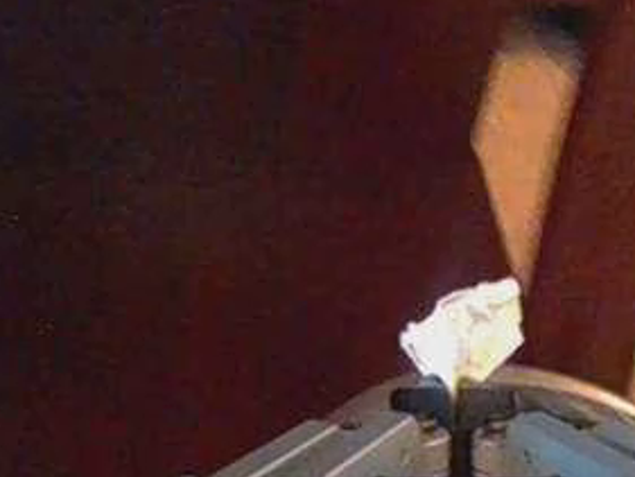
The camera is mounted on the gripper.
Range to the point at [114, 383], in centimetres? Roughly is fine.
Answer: 62 centimetres.
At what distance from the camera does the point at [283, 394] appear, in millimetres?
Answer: 630 millimetres.
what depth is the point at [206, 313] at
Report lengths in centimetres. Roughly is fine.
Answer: 68 centimetres.
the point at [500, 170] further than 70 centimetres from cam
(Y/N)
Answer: Y.
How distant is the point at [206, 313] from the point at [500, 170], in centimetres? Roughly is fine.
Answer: 43 centimetres.
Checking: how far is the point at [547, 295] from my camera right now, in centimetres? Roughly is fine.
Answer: 46 centimetres.
